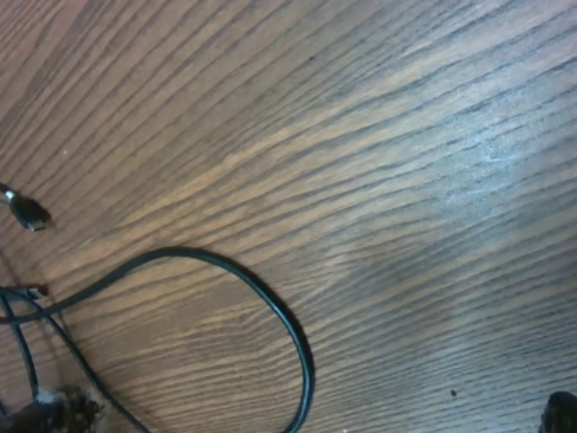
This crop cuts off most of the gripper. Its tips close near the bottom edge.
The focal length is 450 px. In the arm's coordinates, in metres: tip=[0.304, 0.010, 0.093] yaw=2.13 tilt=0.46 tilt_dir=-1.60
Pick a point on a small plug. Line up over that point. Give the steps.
Small plug: at (28, 210)
Where the gripper would land: (419, 291)
Error right in the image ≈ -0.243 m
Error up in the image ≈ 0.025 m
Image right, in the arm's axes = (cos(yaw), sin(yaw)) = (cos(2.13), sin(2.13)) = (-0.531, 0.848)
Image up, in the arm's axes = (-sin(yaw), cos(yaw)) = (-0.848, -0.531)
Move = error right * image right + error up * image up = -0.243 * (-0.531, 0.848) + 0.025 * (-0.848, -0.531) = (0.108, -0.219) m
New position = tip + move = (0.304, 0.010) + (0.108, -0.219) = (0.412, -0.209) m
Distance to move = sqrt(0.108^2 + (-0.219)^2) = 0.244 m
Already lined up (within 0.02 m)? 0.244 >= 0.02, so no
